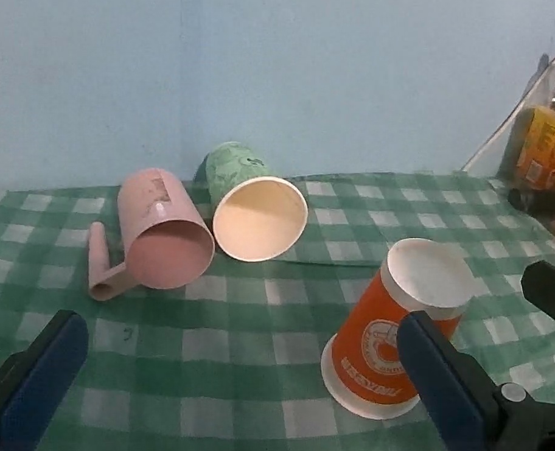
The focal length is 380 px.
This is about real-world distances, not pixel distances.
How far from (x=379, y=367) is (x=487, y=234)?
316mm

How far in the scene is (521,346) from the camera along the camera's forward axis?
29.3 centimetres

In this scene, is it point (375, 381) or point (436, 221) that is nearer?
point (375, 381)

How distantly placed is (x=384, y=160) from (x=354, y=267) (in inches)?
8.20

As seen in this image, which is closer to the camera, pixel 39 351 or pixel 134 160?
pixel 39 351

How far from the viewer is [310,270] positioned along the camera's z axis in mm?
354

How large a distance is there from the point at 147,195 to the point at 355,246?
21.7 centimetres

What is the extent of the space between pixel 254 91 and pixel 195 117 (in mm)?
74

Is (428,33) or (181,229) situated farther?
(428,33)

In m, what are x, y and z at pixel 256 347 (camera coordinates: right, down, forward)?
(-0.015, 0.094, 0.276)

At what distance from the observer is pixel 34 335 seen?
9.55 inches

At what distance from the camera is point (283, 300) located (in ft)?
1.05

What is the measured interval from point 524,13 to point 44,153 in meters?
0.70

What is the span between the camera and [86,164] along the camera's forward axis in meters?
0.40

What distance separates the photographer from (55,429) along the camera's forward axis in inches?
7.46

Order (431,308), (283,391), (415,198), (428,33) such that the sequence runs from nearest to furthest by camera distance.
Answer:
(431,308) < (283,391) < (428,33) < (415,198)

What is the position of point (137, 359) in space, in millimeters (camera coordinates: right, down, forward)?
(-101, 100, 249)

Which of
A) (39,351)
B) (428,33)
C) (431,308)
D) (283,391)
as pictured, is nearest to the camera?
(39,351)

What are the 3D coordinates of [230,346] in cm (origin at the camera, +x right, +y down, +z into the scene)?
(-3.5, 9.2, 27.4)

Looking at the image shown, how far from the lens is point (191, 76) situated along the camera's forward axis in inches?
14.81

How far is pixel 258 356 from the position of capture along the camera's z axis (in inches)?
10.63

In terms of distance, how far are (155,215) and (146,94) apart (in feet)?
0.58

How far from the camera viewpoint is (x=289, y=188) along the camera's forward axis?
326 millimetres
